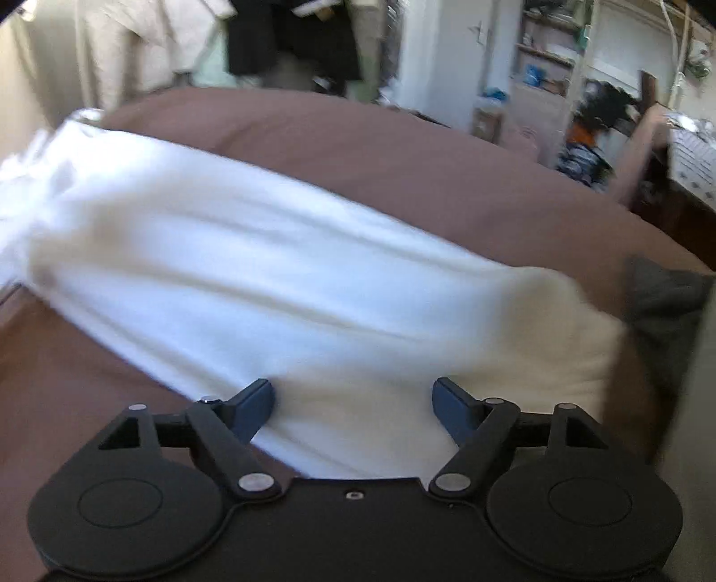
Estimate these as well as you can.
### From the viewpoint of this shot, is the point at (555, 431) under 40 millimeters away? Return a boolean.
False

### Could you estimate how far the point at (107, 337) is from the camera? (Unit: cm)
15.0 centimeters.

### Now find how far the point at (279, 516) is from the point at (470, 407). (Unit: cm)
I get 7.2 centimeters.

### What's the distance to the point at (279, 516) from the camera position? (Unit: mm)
Close to 49 millimeters.

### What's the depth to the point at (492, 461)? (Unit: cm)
6.5 centimeters or so.

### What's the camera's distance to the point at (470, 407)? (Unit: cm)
Estimated at 10.0 centimeters.

